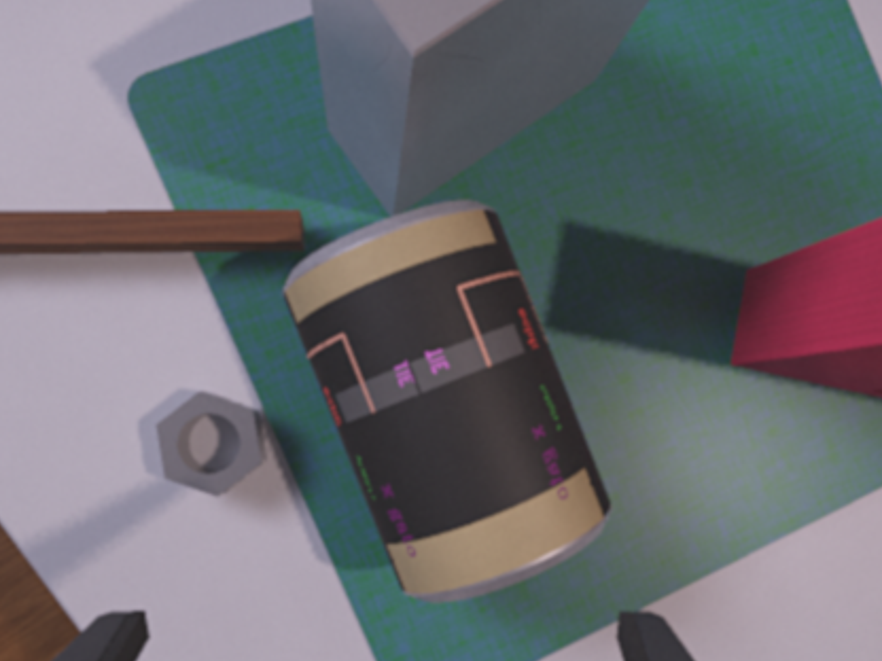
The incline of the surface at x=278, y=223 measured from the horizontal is 0°.
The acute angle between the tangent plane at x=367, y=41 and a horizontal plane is 90°.
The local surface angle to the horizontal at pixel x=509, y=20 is 90°.
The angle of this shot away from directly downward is 9°.
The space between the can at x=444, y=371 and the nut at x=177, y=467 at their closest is 2.8 centimeters.
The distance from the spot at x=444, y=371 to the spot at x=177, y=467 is 10.7 centimeters.
